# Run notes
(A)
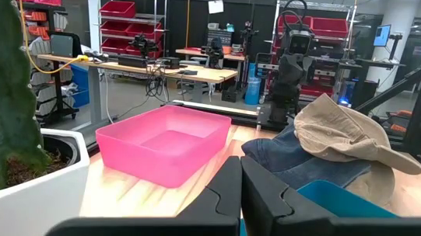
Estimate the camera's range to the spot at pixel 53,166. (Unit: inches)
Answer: Roughly 9.9 inches from the viewpoint.
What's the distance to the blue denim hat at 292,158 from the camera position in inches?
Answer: Looks like 17.7 inches.
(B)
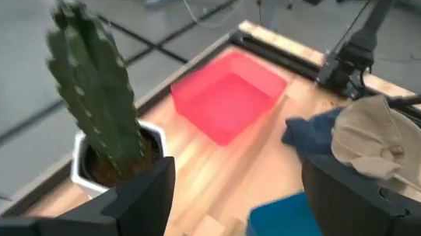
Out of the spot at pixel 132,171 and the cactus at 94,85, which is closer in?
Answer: The cactus at 94,85, by the look of it.
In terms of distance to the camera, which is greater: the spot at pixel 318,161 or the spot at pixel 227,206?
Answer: The spot at pixel 227,206, I'd say.
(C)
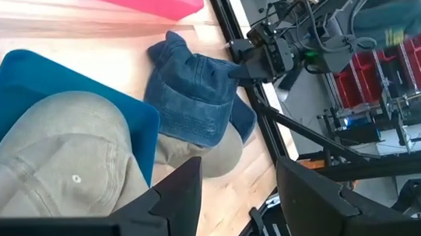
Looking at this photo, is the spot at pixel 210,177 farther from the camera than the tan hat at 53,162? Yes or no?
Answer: yes
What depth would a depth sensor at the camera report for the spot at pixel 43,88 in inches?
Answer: Close to 12.6 inches.
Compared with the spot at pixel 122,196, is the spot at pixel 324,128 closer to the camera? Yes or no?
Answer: no
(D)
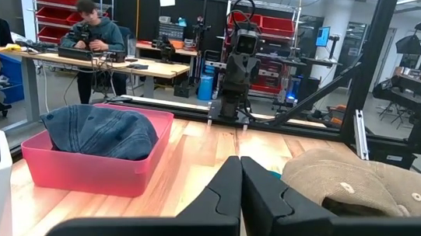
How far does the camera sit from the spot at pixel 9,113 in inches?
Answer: About 116.5 inches from the camera.
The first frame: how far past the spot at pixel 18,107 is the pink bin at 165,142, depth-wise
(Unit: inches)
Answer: 16.1 inches behind.
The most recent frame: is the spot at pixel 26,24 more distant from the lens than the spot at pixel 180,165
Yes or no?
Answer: yes
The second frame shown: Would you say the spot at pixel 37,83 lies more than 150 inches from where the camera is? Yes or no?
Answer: no
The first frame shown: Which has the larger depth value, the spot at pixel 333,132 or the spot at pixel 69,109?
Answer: The spot at pixel 69,109 is more distant.
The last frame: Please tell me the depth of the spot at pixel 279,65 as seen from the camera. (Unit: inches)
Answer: The camera is 178.2 inches from the spot at pixel 279,65.
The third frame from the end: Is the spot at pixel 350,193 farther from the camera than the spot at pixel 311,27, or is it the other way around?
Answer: The spot at pixel 311,27 sits farther back.
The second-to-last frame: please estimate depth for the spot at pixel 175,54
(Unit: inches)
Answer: Around 17.6 inches.
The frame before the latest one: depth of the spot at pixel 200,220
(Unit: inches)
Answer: Close to 18.4 inches.
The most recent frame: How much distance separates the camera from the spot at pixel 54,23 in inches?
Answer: The depth is 194.2 inches.
